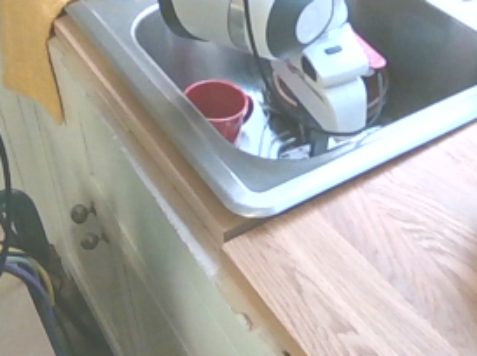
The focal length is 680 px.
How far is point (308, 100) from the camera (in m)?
0.849
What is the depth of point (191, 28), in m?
0.725
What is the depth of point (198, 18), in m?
0.710
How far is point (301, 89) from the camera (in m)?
0.862
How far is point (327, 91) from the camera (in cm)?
76.8
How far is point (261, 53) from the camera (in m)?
0.700
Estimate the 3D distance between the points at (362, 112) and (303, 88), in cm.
9.8
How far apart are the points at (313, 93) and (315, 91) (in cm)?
0.3
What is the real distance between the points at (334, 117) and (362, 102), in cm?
3.7
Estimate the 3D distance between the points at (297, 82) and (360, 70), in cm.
12.0
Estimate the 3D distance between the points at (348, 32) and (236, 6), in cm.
16.9
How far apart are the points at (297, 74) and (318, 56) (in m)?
0.092
